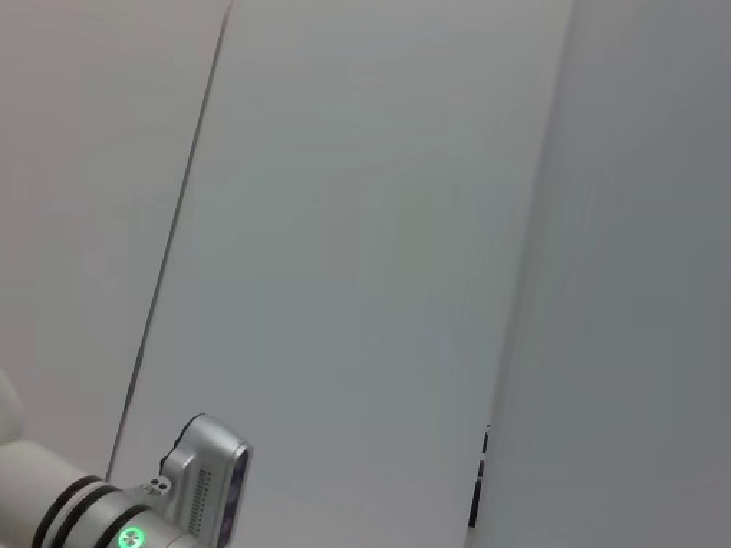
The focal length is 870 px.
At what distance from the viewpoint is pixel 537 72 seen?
1012 mm

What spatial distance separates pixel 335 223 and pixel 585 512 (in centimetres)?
39.7

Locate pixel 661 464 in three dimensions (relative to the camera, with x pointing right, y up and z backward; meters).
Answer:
(0.285, -0.183, -0.848)

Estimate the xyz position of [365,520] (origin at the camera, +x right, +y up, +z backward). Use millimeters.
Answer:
(0, -266, -948)

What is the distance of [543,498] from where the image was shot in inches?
37.55

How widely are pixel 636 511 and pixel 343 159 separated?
1.510 feet

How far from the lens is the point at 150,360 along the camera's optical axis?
2.797 feet

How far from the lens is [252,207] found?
2.912 ft

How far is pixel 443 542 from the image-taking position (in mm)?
988

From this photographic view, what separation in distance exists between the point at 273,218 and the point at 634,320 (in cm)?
38.6

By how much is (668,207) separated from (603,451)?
25.9 centimetres

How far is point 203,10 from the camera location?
0.866m

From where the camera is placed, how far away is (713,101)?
2.883ft

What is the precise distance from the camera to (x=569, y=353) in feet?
3.139

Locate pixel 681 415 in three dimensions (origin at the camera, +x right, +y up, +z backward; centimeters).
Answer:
(30.2, -13.5, -84.0)

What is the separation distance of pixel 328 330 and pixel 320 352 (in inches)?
0.94

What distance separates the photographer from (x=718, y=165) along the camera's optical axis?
2.821 feet

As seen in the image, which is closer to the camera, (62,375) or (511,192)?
(62,375)

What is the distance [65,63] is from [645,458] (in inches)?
26.50
